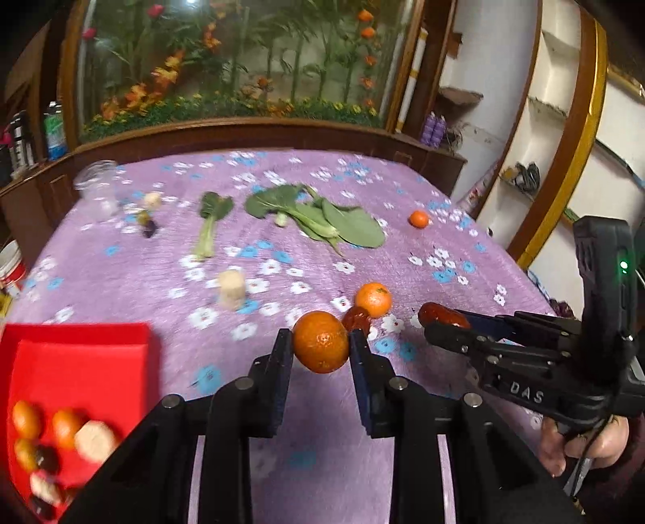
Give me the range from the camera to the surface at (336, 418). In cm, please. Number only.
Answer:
16.7
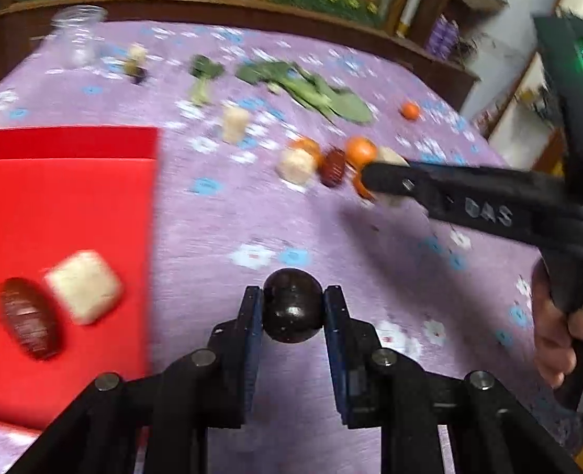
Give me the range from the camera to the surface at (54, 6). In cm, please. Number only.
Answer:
73.4
